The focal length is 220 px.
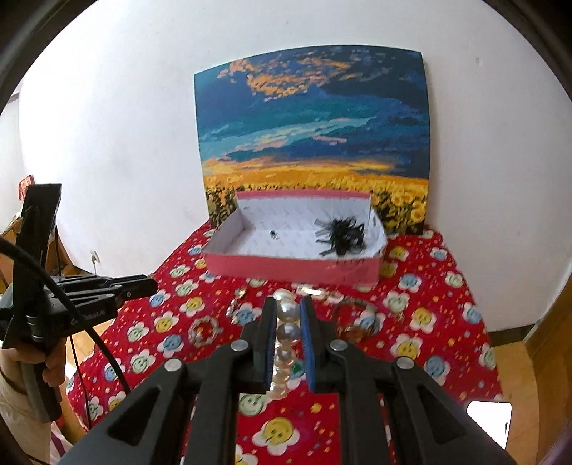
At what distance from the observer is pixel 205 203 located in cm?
56.3

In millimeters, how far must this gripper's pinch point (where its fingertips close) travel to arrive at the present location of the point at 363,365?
72

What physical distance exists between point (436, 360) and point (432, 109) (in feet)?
1.44

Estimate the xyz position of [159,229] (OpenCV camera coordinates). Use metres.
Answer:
(-0.445, -0.065, 0.670)

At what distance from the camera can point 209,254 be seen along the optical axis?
0.33 metres

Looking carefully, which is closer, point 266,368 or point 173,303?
point 266,368

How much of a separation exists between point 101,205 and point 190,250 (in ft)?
2.35

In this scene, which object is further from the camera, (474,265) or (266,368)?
(474,265)

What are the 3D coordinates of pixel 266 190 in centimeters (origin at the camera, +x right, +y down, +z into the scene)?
(-4.1, -11.2, 41.9)

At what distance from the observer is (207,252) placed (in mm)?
328

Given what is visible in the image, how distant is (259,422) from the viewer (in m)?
0.16

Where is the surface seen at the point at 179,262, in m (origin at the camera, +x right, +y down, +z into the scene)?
(-0.214, 0.028, 0.399)

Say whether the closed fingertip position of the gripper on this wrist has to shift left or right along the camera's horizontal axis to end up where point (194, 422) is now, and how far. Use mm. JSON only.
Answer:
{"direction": "left", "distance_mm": 24}

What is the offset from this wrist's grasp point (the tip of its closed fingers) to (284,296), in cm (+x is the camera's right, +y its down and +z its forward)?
(-0.3, -0.7, 0.3)

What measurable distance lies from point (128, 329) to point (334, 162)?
45.9cm

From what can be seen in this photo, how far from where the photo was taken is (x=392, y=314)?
9.79 inches

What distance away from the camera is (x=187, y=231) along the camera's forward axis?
63.5 centimetres

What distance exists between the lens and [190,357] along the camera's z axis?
0.22 meters

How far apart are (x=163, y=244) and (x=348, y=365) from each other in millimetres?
792

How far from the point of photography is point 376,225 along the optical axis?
0.36 metres

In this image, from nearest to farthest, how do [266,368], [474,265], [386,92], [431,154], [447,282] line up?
[266,368], [447,282], [386,92], [431,154], [474,265]

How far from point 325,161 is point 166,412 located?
1.378 ft

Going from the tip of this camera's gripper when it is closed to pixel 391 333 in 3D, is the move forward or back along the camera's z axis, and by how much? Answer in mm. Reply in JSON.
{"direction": "forward", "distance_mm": 98}

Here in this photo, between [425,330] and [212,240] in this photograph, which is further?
[212,240]

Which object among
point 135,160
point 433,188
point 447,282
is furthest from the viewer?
point 135,160

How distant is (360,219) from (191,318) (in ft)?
1.13

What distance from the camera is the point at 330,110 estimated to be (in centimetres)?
34.0
